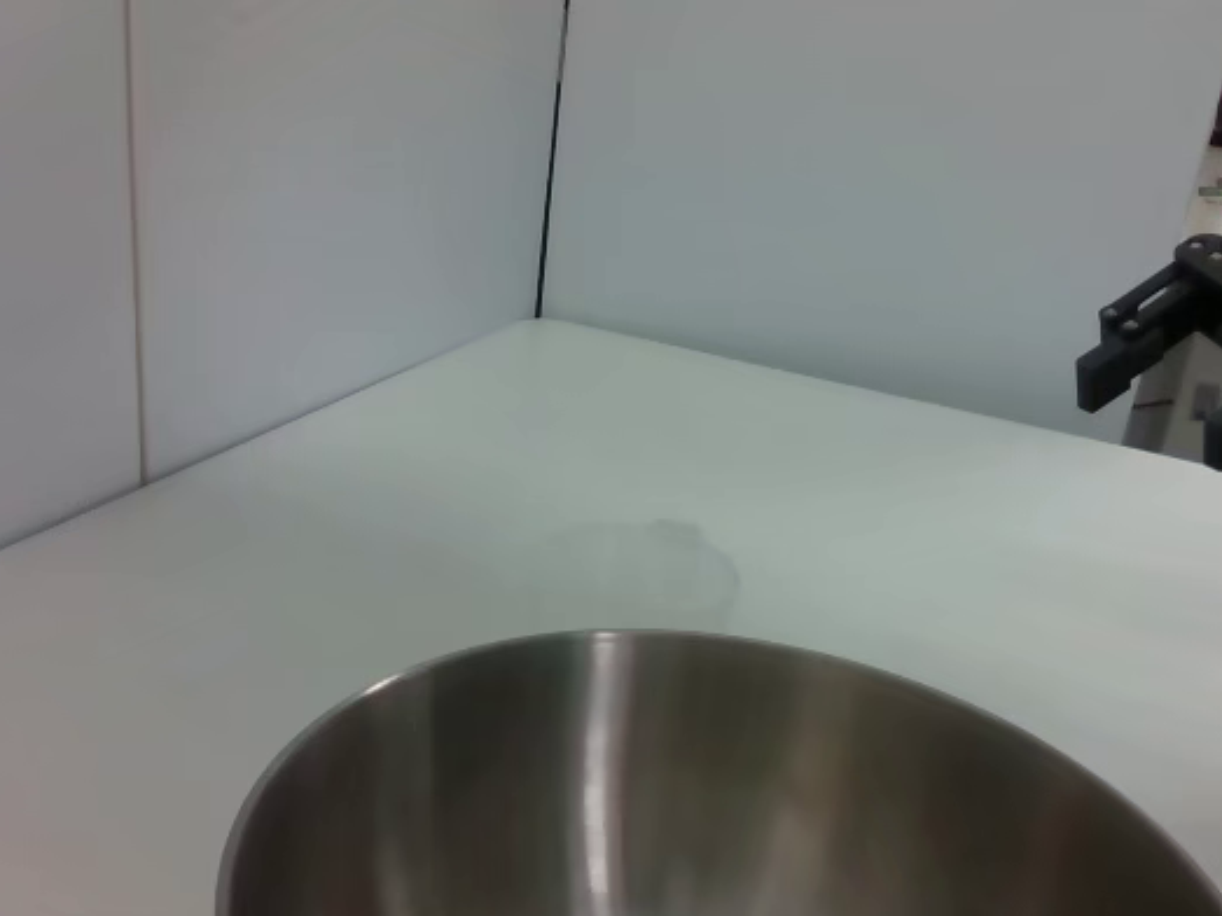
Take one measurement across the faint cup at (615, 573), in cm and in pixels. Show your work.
True size ≈ 8.7 cm
Edge pixels: (548, 572), (737, 576)
Size in the image = √((737 − 548)² + (576 − 572)²) = 189 px
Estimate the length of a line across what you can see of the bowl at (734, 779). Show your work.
True size ≈ 22.1 cm
Edge pixels: (220, 873), (1204, 873)
Size in the image = 1204 − 220 = 984 px
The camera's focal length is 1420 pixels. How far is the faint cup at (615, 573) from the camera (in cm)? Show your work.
Distance = focal length × true size / size in the image = 1420 × 8.7 / 189 = 65.4 cm
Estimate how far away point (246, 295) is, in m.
0.709
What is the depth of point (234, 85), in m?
0.657
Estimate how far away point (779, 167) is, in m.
0.894
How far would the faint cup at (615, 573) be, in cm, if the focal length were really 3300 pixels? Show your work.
Distance = focal length × true size / size in the image = 3300 × 8.7 / 189 = 151.9 cm
